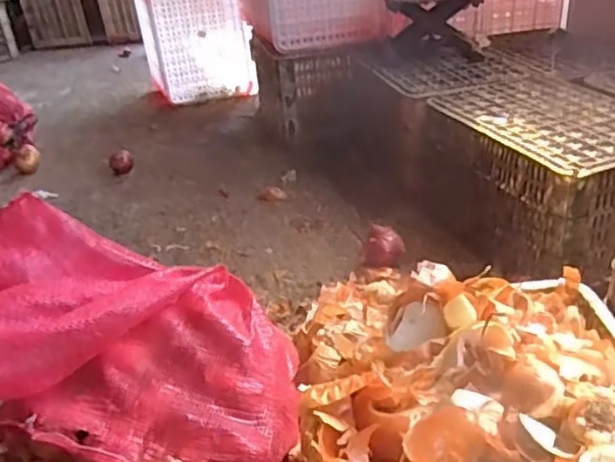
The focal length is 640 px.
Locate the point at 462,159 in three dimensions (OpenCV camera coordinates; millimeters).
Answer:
(342, -156, 1399)

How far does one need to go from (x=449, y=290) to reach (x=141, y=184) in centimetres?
148.4

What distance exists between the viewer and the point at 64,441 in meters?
0.839

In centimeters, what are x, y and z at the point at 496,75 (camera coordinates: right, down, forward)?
(48.3, -39.6, 162.7)

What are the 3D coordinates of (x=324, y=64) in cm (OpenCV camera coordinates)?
(5.7, -52.7, 207.9)

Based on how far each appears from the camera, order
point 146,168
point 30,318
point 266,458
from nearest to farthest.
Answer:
point 266,458 → point 30,318 → point 146,168

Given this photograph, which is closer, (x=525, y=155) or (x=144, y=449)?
(x=144, y=449)

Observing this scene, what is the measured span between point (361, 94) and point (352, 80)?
2.03 inches

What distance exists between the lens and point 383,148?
2.037 metres

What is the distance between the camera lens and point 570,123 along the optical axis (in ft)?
4.248

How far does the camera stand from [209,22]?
2669 mm

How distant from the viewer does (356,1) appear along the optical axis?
6.620 feet

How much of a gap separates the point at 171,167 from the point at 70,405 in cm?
130.6

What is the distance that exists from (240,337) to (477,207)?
70.8 cm

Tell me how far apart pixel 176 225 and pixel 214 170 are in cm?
41.2

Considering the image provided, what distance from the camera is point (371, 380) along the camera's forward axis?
59.6cm

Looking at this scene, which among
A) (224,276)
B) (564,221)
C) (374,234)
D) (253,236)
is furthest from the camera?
(253,236)

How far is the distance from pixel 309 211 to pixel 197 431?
3.080 feet

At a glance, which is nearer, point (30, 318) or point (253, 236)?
point (30, 318)

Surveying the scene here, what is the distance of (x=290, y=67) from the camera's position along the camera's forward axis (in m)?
2.043

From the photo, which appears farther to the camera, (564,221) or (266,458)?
(564,221)

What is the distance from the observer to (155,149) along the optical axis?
2.263 meters

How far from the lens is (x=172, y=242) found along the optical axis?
162.9 centimetres
